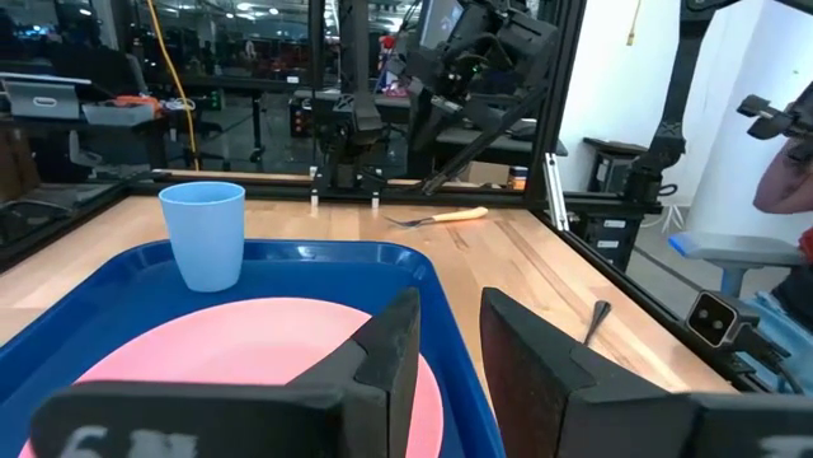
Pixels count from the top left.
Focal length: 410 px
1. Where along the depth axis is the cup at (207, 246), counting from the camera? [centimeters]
41.4 cm
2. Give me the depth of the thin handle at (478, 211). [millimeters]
746 mm
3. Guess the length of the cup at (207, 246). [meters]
0.120 m
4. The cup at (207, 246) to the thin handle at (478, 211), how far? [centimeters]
46.9 cm
